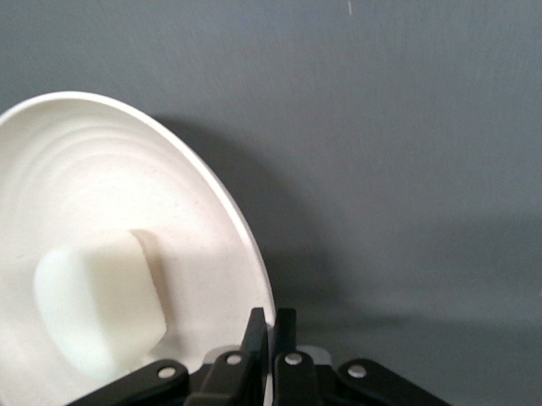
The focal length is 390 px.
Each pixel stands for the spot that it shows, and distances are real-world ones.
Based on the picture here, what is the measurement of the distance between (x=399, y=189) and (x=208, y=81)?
4.22 inches

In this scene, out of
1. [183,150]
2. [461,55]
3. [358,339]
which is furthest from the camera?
[358,339]

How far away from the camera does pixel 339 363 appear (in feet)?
0.659

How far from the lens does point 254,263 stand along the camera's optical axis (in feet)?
0.488

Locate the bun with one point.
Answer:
(100, 300)

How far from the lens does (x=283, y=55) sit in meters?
0.182

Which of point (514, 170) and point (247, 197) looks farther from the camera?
point (247, 197)

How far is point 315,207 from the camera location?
0.190m

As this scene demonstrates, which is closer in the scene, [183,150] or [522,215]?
[183,150]

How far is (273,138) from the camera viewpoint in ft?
0.621

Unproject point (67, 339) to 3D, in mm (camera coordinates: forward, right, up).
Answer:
(170, -88, -59)

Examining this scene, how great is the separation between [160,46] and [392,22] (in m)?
0.114

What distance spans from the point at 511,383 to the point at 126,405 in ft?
0.584

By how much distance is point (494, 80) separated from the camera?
0.161m

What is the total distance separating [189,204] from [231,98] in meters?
0.059

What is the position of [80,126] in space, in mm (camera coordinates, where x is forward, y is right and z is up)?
(171, -83, 33)

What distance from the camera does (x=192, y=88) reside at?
0.641 feet

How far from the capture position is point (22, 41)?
214 mm

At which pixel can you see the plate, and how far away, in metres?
(110, 181), 0.178 metres
